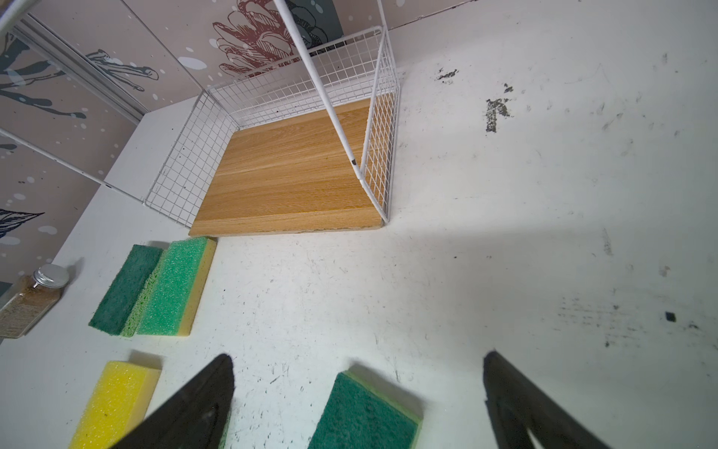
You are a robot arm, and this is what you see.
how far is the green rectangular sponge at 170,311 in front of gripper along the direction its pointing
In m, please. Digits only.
0.17

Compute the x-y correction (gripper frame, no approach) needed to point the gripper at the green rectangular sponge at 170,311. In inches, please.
9 to the left / 6 down

